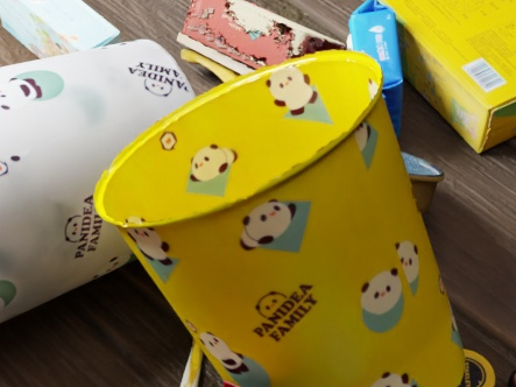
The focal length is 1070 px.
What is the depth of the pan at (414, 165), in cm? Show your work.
Edges: (183, 47), (431, 204)
Physical size ≈ 28.7 cm
Size in pixels = √((431 - 183)² + (204 - 47)²) = 294 px
Distance from the camera = focal length · physical size / size in pixels = 1070 · 28.7 / 294 = 104.5 cm
